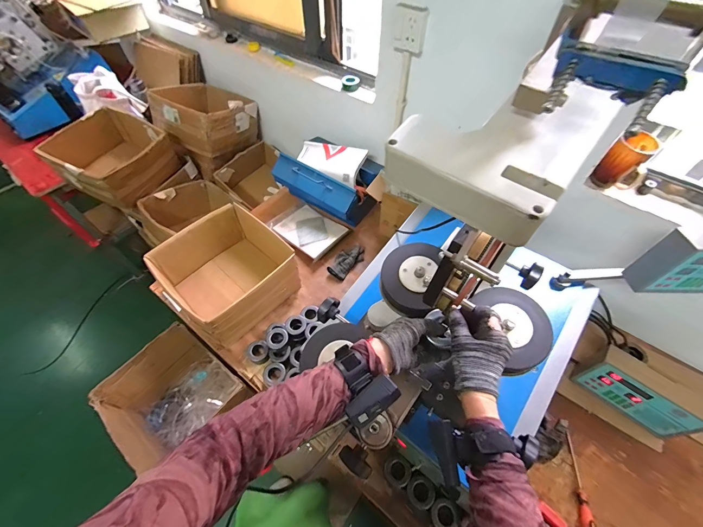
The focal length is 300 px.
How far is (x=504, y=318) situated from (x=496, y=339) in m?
0.108

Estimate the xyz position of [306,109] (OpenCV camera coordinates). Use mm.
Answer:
(-200, -679, 1329)

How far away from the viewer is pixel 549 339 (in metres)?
0.459

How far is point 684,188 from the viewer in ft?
2.306

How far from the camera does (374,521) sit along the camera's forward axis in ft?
3.603

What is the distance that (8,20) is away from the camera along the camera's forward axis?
125.2cm

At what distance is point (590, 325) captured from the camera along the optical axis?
94.1cm

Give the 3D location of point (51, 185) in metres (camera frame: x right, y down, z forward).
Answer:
(-1.227, -0.318, 1.230)

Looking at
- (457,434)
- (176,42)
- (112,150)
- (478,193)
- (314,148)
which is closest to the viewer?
(478,193)

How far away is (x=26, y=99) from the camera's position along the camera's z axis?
1.394 meters

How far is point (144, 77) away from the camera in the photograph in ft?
4.955

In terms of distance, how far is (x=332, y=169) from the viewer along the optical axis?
1.076 meters

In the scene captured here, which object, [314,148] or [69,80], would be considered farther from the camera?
[69,80]

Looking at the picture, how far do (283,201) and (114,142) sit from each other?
31.00 inches

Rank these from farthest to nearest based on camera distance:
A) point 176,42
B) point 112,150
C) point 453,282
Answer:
point 176,42, point 112,150, point 453,282

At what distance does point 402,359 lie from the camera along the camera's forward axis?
437 millimetres

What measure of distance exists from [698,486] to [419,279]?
858 mm

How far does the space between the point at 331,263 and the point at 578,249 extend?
712mm

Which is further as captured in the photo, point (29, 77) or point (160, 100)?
point (29, 77)

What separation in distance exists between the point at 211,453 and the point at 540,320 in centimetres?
48.1

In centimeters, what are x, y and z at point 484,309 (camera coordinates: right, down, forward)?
(18.7, 6.5, 42.3)

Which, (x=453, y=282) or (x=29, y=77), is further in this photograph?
(x=29, y=77)

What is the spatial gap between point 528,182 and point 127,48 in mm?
2164
